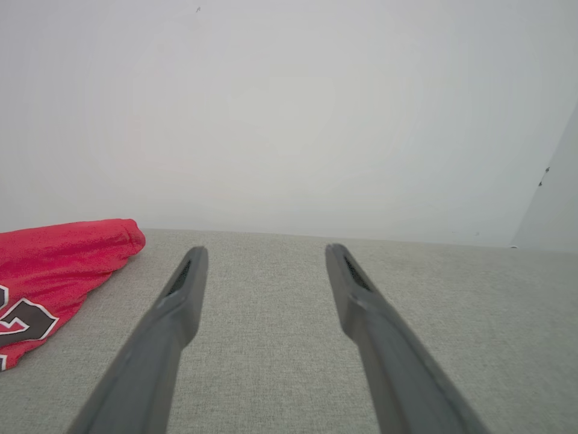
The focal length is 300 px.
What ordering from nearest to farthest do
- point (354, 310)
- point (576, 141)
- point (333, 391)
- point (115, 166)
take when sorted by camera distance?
point (354, 310) → point (333, 391) → point (115, 166) → point (576, 141)

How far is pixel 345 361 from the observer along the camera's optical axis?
0.264 m

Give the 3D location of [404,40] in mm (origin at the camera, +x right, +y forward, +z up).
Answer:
(207, 530, 318)

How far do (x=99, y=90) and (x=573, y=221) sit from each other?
1143 mm

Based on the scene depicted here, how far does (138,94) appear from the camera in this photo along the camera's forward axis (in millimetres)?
493

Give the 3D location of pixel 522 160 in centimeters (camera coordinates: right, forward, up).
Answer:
(52.4, 68.2, 12.8)

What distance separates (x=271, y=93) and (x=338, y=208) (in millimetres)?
281

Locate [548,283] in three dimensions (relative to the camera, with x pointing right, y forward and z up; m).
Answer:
(0.359, 0.422, -0.092)

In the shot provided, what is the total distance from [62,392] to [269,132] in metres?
0.478

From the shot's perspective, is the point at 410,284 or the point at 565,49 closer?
the point at 410,284

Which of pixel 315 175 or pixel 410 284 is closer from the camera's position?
pixel 410 284

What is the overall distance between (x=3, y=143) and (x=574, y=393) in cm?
86.3

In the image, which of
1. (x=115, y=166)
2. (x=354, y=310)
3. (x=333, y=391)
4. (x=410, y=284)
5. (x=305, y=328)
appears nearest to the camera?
(x=354, y=310)

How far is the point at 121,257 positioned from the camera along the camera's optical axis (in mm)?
335

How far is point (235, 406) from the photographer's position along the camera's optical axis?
219mm

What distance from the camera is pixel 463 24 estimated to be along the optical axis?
53.6 centimetres

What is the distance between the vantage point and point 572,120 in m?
0.663

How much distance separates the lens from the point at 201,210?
60.9 centimetres

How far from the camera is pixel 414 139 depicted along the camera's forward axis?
61.8cm

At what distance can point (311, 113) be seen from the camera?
558 mm

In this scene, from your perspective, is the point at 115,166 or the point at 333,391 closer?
the point at 333,391

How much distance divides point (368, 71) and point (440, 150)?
23.4 cm

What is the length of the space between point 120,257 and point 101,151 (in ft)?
0.987
